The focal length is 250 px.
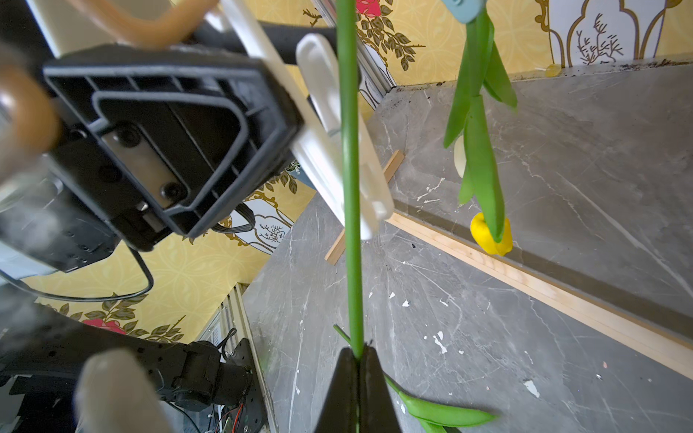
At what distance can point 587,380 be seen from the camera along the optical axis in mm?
222

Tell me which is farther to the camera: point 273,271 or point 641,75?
point 273,271

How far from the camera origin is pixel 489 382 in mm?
268

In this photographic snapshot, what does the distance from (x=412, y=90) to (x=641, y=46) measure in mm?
418

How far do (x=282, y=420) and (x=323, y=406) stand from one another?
0.45 meters

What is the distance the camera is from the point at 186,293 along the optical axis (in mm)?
714

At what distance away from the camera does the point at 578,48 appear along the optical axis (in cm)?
39.3

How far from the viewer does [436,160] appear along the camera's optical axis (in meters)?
0.49

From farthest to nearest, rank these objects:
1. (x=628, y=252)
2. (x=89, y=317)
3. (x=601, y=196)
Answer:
(x=89, y=317)
(x=601, y=196)
(x=628, y=252)

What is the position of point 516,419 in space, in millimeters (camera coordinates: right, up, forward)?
(167, -186, 240)

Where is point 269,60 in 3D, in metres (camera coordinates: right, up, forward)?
(-0.020, 0.038, 0.066)

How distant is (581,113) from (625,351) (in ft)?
0.98

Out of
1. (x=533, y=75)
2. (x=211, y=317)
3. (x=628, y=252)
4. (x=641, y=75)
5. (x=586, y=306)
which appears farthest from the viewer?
(x=211, y=317)

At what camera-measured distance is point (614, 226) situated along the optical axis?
265 mm

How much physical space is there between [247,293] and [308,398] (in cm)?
36.8

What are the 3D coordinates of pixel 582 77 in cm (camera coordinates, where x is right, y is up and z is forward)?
(36.2, 19.8, 37.5)

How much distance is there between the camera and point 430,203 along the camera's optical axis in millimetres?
443

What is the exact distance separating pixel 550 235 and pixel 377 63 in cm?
64.4

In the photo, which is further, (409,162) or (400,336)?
(409,162)

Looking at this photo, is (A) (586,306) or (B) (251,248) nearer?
(A) (586,306)

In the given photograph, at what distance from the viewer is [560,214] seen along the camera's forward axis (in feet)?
0.99

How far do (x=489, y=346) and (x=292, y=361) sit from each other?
341mm

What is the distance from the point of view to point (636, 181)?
0.890 ft
